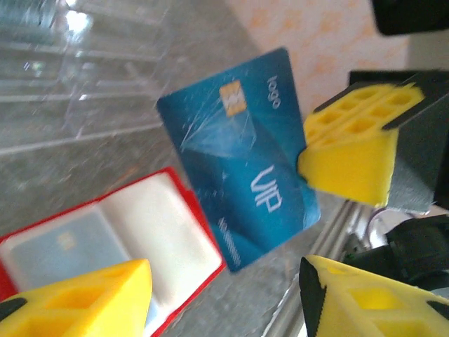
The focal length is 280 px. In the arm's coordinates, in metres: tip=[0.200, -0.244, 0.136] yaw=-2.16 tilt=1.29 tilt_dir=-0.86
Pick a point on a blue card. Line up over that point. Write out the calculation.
Blue card: pixel (242, 175)
Going straight down, the gripper lands at: (83, 332)
Error right in the image ≈ 0.000 m
Error up in the image ≈ 0.035 m
Image right, in the arm's axes = (cos(yaw), sin(yaw)) = (cos(-2.16), sin(-2.16)) = (-0.556, -0.831)
Image up, in the arm's axes = (-sin(yaw), cos(yaw)) = (0.831, -0.556)
Move = error right · image right + error up · image up = 0.000 · (-0.556, -0.831) + 0.035 · (0.831, -0.556) = (0.029, -0.019) m
Goal = tip + move = (0.200, -0.244) + (0.029, -0.019) = (0.229, -0.263) m
Length of the move = √(0.029² + (-0.019)²) = 0.035 m
Lined up before moving (within 0.02 m)? 0.035 ≥ 0.02, so no
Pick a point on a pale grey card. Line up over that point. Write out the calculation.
Pale grey card: pixel (52, 246)
Going straight down, the gripper lands at: (83, 332)
Error right in the image ≈ -0.036 m
Error up in the image ≈ 0.040 m
Image right, in the arm's axes = (cos(yaw), sin(yaw)) = (cos(-2.16), sin(-2.16)) = (-0.556, -0.831)
Image up, in the arm's axes = (-sin(yaw), cos(yaw)) = (0.831, -0.556)
Move = error right · image right + error up · image up = -0.036 · (-0.556, -0.831) + 0.040 · (0.831, -0.556) = (0.053, 0.008) m
Goal = tip + move = (0.200, -0.244) + (0.053, 0.008) = (0.253, -0.236) m
Length of the move = √(0.053² + 0.008²) = 0.054 m
Lined up before moving (within 0.02 m)? 0.054 ≥ 0.02, so no
